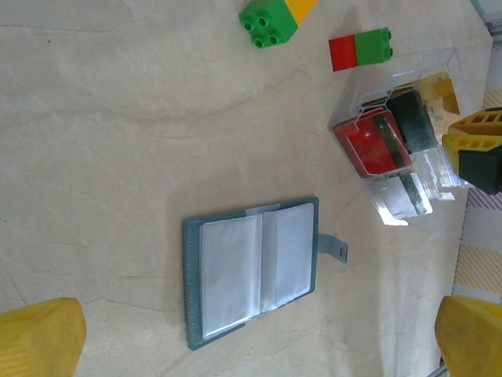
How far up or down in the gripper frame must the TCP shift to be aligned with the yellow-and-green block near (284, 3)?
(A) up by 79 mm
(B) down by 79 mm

(A)

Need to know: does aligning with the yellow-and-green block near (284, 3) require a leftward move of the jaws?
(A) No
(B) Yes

(A)

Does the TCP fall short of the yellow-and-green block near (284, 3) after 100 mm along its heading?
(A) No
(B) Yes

(B)

